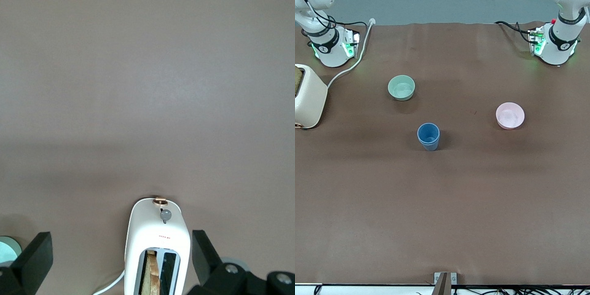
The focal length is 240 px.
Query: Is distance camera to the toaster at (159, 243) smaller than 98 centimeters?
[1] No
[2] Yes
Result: 2
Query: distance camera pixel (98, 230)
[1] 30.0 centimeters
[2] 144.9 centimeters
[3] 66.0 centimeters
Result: 3
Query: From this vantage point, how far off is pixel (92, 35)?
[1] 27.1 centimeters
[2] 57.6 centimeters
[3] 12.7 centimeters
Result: 2
